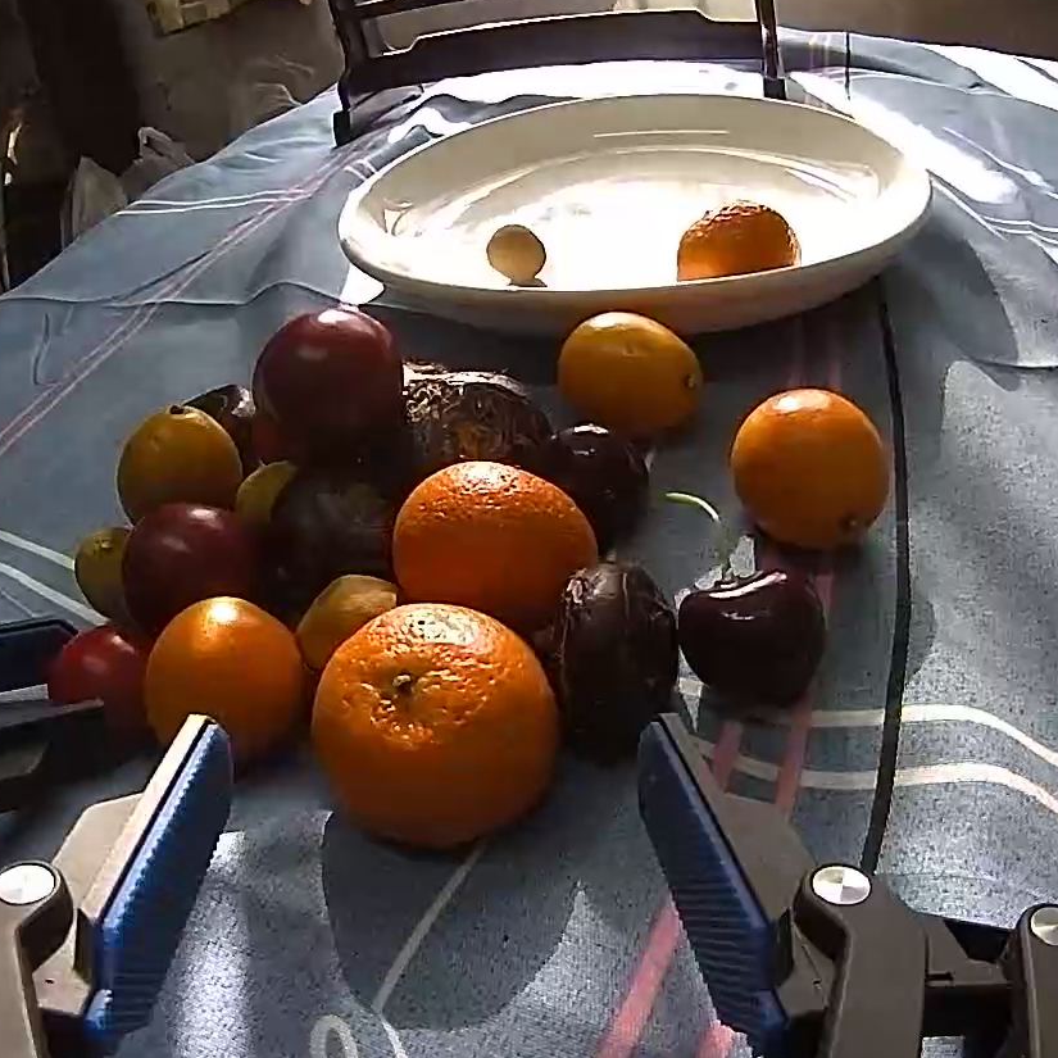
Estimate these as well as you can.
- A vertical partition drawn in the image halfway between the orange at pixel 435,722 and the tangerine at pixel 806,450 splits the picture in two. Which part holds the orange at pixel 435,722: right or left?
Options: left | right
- left
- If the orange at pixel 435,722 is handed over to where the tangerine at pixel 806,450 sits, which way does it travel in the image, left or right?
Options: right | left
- right
